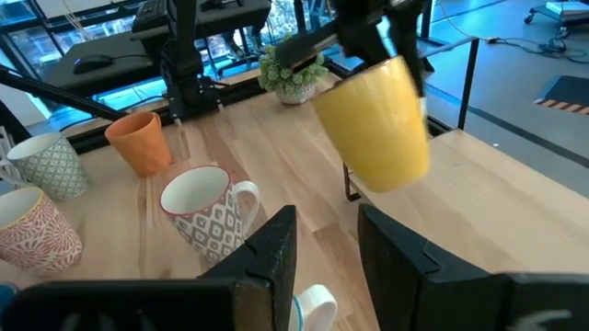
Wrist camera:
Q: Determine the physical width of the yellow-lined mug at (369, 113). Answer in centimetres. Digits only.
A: 7.8
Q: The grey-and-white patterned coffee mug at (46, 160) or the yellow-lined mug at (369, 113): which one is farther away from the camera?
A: grey-and-white patterned coffee mug
